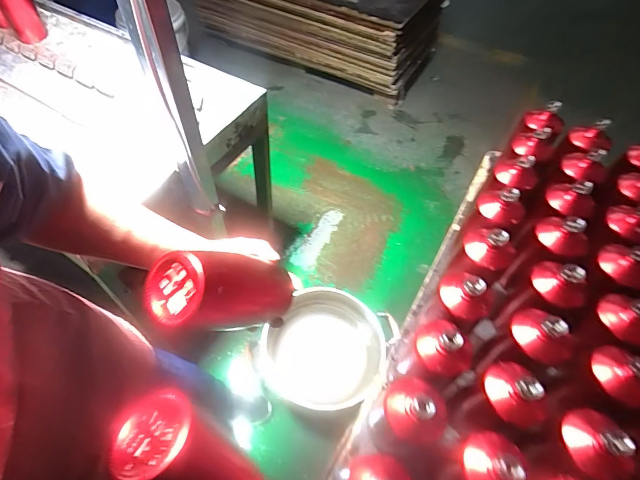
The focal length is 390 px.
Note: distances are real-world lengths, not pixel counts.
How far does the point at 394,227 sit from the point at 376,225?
0.07 meters

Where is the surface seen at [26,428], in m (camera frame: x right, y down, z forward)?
(-0.257, 0.165, 0.325)

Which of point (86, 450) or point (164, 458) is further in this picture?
point (86, 450)

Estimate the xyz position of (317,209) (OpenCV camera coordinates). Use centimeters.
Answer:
(-1.3, -13.0, 162.4)

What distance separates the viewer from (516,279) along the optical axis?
2.514 ft

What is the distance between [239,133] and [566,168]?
687 millimetres

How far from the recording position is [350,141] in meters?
1.86

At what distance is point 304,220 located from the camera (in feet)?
5.26

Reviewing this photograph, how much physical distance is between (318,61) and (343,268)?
1152 millimetres

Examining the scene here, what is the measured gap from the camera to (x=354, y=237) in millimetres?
1548

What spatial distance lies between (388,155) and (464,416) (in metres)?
1.39

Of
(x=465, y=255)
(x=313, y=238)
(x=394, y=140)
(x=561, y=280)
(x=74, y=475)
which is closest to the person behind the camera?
(x=74, y=475)

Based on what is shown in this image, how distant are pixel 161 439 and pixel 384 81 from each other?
1895 mm

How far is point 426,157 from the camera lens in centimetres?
181.5

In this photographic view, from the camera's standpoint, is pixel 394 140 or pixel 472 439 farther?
pixel 394 140

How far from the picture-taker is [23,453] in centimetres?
32.1

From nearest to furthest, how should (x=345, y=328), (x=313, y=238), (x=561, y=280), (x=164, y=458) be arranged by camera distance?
(x=164, y=458) → (x=561, y=280) → (x=345, y=328) → (x=313, y=238)

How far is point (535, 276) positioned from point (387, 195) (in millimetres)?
1038

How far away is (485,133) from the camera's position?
1.84 m

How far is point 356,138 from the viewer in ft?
6.15

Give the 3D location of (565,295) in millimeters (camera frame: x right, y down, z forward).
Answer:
(376, 84, 632)

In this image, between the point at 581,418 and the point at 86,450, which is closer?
the point at 86,450

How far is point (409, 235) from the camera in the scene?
154.0 centimetres
